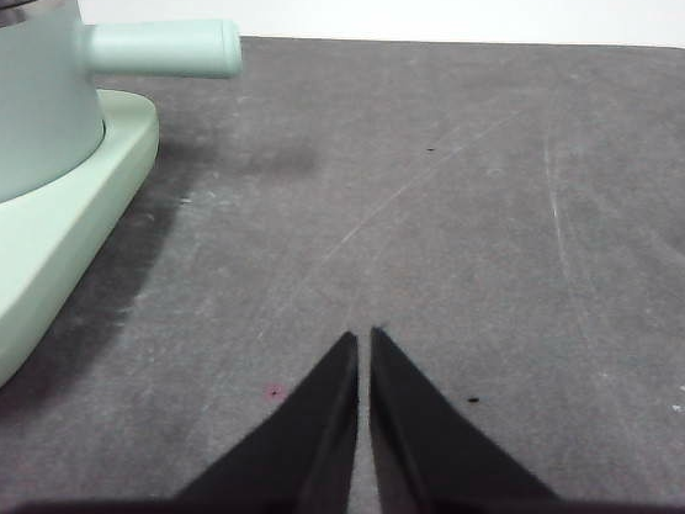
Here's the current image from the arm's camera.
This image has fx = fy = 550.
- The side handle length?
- Maybe 79mm.
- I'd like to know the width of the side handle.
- I'd say 28mm.
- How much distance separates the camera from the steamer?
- The steamer sits about 258mm away.
